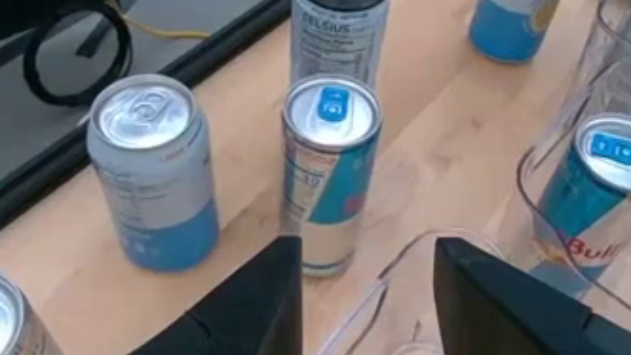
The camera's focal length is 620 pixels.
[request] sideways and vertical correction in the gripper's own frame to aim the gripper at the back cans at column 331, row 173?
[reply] The in-plane displacement from the gripper axis to the back cans at column 331, row 173 amounts to 6 mm to the left and 61 mm down.
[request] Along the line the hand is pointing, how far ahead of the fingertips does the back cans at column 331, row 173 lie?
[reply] Along where the gripper points, the separation between its tips and the back cans at column 331, row 173 is 202 mm.
